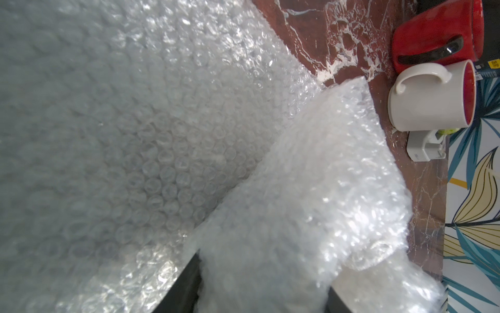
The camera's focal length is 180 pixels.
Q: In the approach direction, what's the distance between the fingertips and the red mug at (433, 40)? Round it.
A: 9 in
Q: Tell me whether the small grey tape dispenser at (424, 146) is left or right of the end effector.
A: right
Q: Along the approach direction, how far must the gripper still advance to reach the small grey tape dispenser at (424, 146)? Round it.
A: 9 in
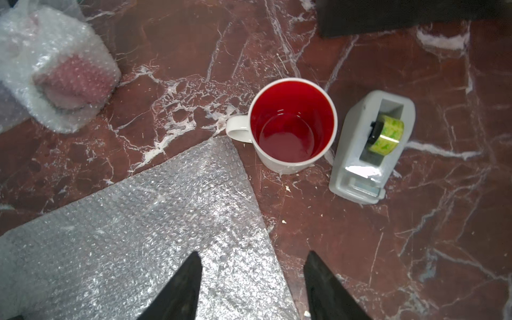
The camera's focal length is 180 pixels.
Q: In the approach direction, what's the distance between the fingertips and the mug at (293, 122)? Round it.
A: 7 in
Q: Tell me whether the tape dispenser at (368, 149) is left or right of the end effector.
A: right
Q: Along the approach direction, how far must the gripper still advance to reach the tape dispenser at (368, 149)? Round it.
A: 5 in
